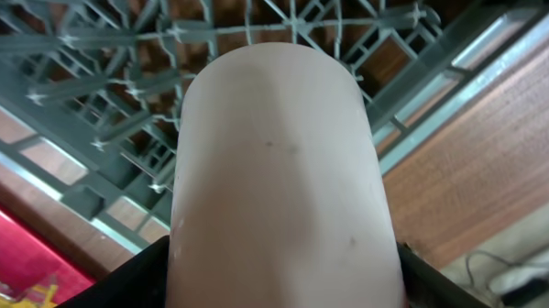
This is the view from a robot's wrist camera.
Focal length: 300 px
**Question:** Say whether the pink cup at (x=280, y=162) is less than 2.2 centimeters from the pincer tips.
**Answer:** No

